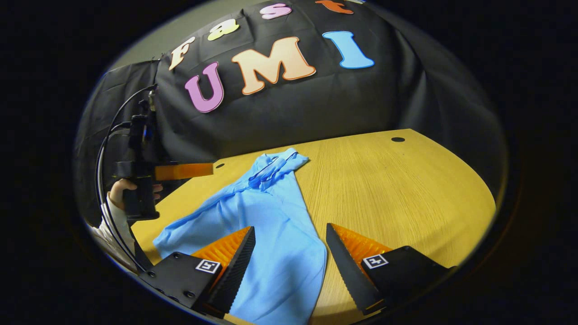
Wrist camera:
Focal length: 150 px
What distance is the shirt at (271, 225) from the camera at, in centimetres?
23.2 cm
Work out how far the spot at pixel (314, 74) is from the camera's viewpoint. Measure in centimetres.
49.4 cm
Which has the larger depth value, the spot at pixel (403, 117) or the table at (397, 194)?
The spot at pixel (403, 117)
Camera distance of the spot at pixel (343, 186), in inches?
11.0 in
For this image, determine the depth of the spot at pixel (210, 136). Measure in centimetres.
73.2 cm
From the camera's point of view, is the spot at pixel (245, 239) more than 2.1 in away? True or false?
True
